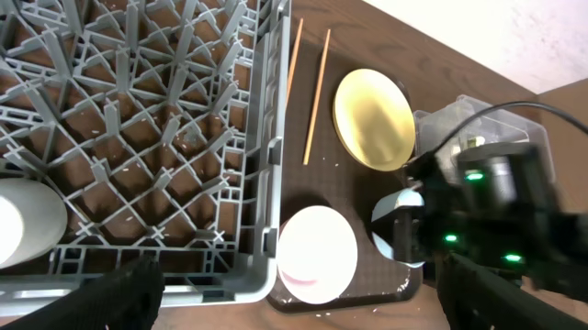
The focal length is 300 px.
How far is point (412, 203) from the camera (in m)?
0.365
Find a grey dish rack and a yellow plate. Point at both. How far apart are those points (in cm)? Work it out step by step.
Grey dish rack: pixel (143, 79), depth ≈ 34.6 cm
Yellow plate: pixel (372, 115), depth ≈ 53.2 cm
Difference in the image plane ≈ 31.4 cm
Depth difference = 53.2 - 34.6 = 18.6 cm
Total distance = √(difference in the image plane² + depth difference²) = √(31.4² + 18.6²) = 36.5 cm
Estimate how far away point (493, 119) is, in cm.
62.1
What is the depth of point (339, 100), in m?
0.492
